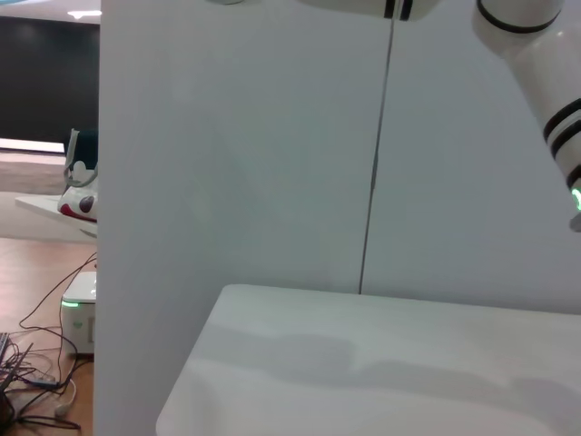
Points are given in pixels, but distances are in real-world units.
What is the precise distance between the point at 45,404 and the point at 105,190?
31.36 inches

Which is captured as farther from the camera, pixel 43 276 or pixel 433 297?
pixel 43 276

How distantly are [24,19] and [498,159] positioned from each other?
2.228 meters

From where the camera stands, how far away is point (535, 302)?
713mm

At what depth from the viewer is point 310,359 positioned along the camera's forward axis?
19.23 inches

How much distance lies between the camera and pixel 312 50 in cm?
65.9

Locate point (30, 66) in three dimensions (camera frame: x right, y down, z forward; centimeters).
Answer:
(-110.6, -63.5, 230.8)

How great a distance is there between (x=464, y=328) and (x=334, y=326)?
0.147 meters

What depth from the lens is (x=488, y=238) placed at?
70.3 centimetres

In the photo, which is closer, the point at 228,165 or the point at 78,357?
the point at 228,165

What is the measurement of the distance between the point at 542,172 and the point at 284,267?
34.3 centimetres

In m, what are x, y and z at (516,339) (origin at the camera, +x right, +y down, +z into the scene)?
(0.232, 0.126, 0.585)

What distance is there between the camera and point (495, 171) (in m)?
0.685

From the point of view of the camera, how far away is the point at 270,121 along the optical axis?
68.1cm

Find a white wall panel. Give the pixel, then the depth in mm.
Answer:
(245,153), 689 mm

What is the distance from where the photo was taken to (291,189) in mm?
698

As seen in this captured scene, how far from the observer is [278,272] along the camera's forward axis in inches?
28.31

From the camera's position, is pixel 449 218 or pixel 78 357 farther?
pixel 78 357
